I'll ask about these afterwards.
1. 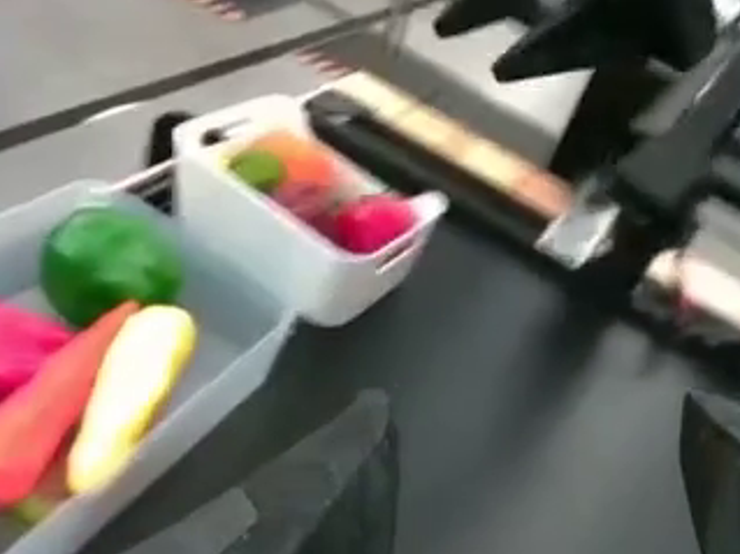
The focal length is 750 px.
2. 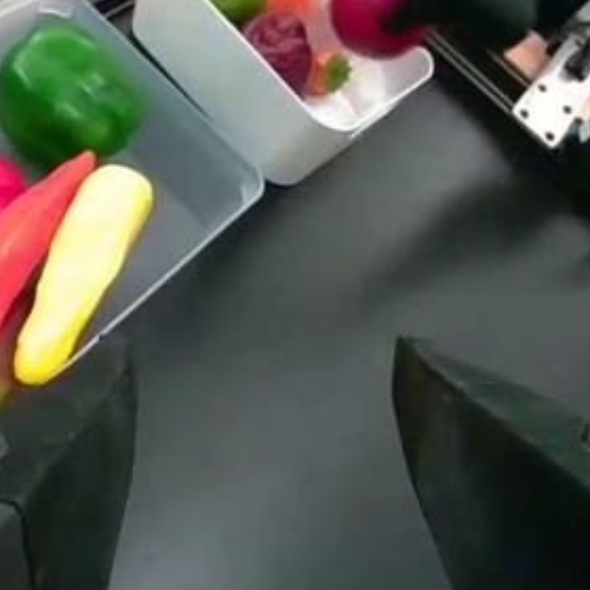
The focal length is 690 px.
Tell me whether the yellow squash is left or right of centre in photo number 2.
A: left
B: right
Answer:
A
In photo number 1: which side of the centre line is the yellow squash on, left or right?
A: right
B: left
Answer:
B
